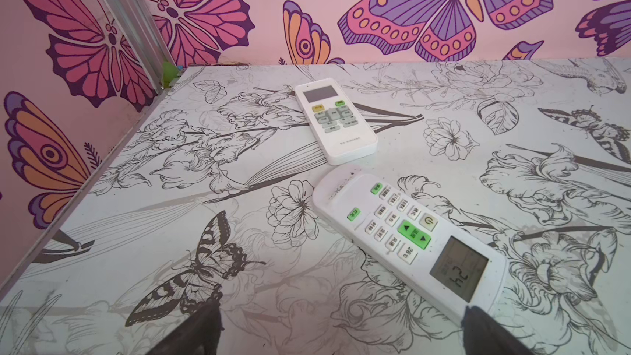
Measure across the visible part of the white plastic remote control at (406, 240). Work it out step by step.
True size ~ 5.4 cm
Endpoints: (388, 269), (428, 209)
Size in pixels = sqrt((428 - 388)**2 + (269 - 209)**2) = 72 px
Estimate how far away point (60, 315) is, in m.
0.167
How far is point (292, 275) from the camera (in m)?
0.182
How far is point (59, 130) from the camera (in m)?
0.275
